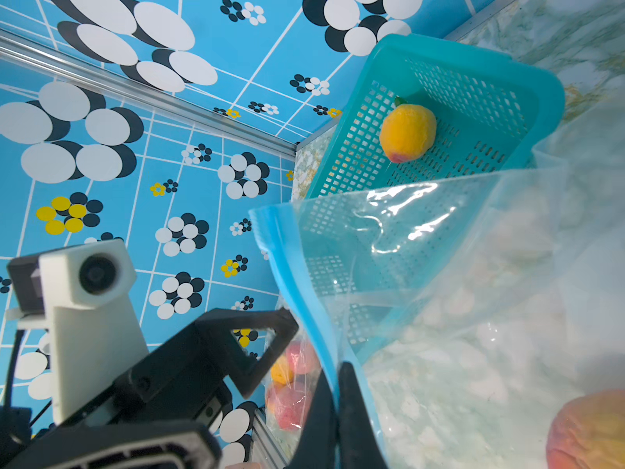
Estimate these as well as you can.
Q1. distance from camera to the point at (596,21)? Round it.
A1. The depth is 23 cm.

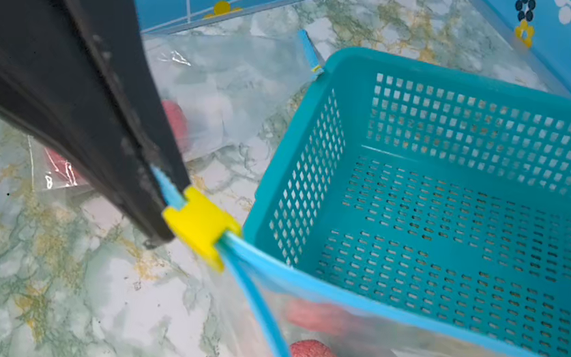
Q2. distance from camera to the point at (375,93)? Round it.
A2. The depth is 50 cm.

